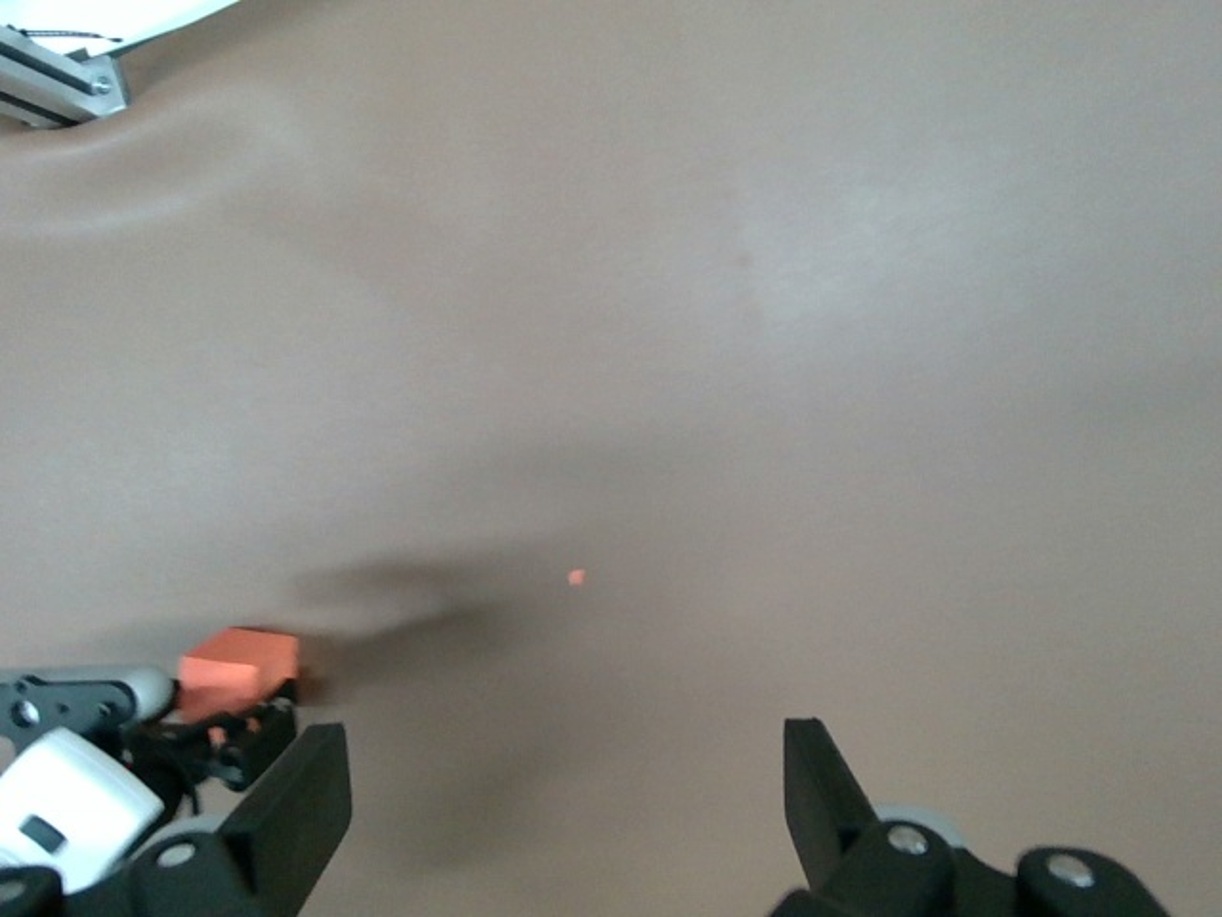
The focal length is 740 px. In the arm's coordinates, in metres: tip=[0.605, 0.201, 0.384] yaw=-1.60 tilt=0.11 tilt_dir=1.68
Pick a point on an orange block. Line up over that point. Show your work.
Orange block: at (235, 669)
Going straight down, the gripper lands at: (654, 472)
Offset right in the picture ≈ -0.291 m
Offset up in the picture ≈ -0.129 m
Picture right, in the arm's axes = (cos(yaw), sin(yaw)) = (cos(-1.60), sin(-1.60)) = (-0.029, -1.000)
Picture up, in the arm's axes = (-sin(yaw), cos(yaw)) = (1.000, -0.029)
Move = offset right × picture right + offset up × picture up = -0.291 × (-0.029, -1.000) + (-0.129) × (1.000, -0.029) = (-0.121, 0.295) m
Target = tip + move = (0.605, 0.201) + (-0.121, 0.295) = (0.484, 0.496) m
Length of the move = √((-0.121)² + 0.295²) = 0.319 m
Lined up already (within 0.02 m)? 0.319 ≥ 0.02, so no
